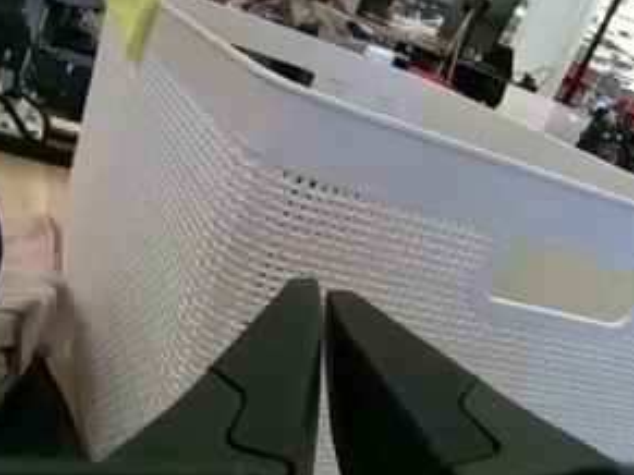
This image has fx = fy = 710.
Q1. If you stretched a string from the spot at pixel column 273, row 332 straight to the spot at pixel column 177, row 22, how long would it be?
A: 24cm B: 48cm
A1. A

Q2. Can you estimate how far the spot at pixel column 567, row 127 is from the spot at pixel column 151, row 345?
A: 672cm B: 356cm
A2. B

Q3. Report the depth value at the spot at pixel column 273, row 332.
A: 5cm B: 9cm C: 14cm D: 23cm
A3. B

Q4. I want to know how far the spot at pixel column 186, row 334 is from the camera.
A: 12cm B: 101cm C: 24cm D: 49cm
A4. C

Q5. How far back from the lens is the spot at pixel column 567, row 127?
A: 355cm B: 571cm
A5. A

